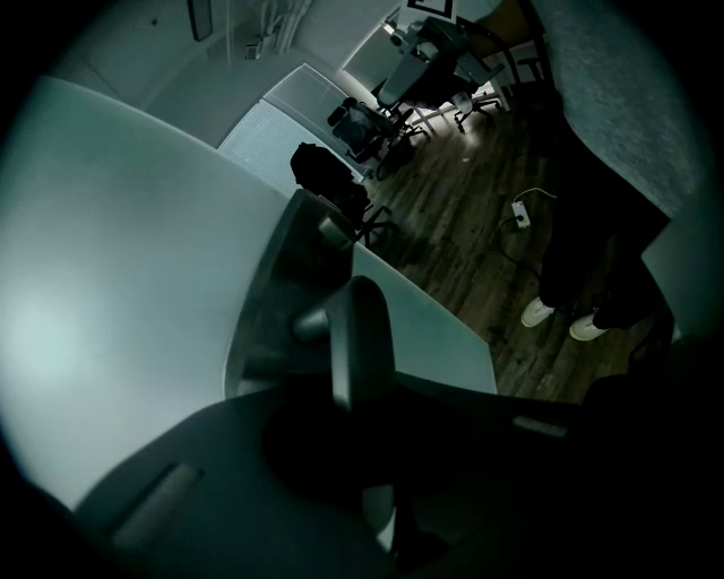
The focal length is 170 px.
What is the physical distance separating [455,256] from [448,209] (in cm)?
46.1

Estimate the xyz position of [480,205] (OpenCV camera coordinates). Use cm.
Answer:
(86.6, -59.4, 103.6)

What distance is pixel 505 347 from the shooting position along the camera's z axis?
0.68 meters

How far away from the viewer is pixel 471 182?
3.779 feet

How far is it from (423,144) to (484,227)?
180.3 centimetres

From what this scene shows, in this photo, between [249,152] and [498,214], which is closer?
[498,214]

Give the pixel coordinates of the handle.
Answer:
[355,339]

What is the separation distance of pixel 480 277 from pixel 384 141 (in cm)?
245.1

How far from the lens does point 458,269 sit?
3.376ft

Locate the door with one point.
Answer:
(113, 282)

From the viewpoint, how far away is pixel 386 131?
192.0 cm

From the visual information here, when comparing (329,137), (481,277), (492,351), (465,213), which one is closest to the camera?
(492,351)

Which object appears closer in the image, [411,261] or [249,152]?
[411,261]

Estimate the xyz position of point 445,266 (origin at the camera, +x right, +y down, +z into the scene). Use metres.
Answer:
(0.579, -0.137, 1.116)

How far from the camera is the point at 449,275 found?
3.495 feet

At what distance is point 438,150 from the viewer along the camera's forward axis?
1605mm

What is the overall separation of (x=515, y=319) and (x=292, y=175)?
3132mm

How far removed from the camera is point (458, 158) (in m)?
1.34

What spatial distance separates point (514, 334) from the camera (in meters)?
0.67
